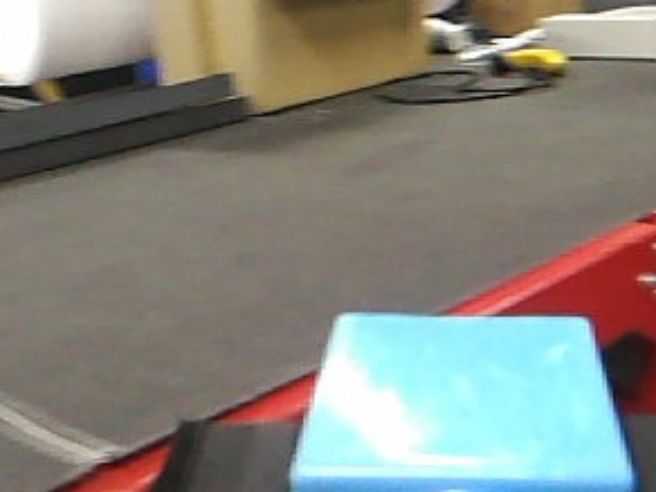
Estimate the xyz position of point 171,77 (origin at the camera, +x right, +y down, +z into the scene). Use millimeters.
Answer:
(-265, -292, 1970)

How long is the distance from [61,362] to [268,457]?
0.873 m

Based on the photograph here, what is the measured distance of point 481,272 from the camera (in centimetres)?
104.3

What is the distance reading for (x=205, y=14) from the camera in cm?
189.4

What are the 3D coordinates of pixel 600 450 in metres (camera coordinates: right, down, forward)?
(0.025, 0.019, 0.100)

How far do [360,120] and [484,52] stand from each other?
583mm

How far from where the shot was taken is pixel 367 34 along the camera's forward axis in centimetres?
200.8

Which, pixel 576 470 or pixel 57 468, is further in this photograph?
pixel 57 468

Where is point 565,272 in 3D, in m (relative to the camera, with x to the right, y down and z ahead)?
(0.223, 0.026, 1.031)

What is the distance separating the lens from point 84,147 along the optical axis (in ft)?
5.589

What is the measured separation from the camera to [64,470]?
772 millimetres

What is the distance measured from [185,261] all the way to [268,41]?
761 millimetres

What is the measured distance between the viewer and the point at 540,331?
0.119 m

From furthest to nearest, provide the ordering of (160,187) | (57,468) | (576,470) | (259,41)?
(259,41)
(160,187)
(57,468)
(576,470)

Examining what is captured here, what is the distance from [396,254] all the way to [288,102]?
848mm

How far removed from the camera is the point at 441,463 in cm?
9.7

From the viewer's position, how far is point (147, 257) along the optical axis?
3.987ft

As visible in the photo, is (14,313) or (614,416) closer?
(614,416)

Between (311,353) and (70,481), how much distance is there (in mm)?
227

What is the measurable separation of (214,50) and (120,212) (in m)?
0.592

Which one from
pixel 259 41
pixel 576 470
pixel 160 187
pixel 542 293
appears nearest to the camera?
pixel 576 470

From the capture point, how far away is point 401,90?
78.85 inches
